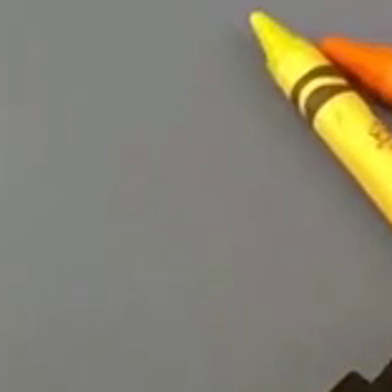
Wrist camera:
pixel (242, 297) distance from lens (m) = 0.115
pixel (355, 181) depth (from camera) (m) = 0.120
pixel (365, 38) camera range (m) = 0.133
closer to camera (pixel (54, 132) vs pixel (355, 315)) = pixel (355, 315)
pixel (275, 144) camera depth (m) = 0.126
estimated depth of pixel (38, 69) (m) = 0.142
